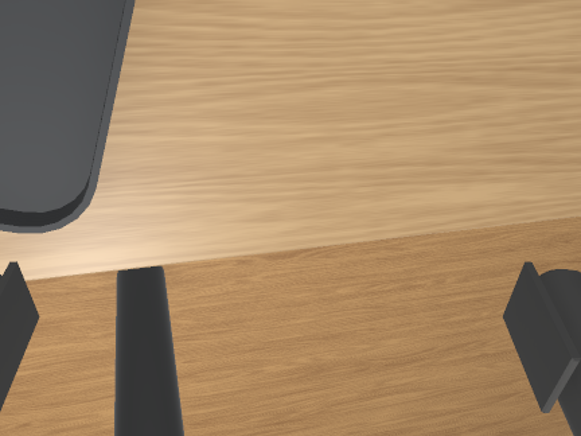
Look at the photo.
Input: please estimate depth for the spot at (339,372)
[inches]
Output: Its depth is about 52.1 inches.
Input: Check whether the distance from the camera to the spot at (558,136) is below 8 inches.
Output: No.
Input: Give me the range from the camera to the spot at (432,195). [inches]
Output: That's 13.8 inches.
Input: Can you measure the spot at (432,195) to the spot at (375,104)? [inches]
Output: It comes to 3.0 inches.
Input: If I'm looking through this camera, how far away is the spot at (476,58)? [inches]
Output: Depth: 12.3 inches.
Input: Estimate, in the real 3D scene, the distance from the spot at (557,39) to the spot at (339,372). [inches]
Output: The distance is about 43.5 inches.
